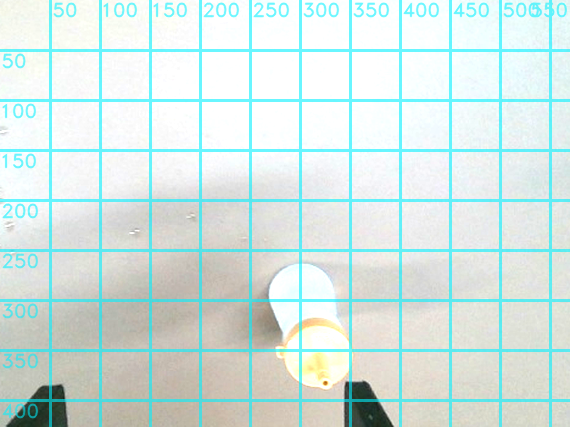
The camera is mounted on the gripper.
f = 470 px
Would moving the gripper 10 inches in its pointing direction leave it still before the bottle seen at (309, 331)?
No
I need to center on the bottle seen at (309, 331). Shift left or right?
Right
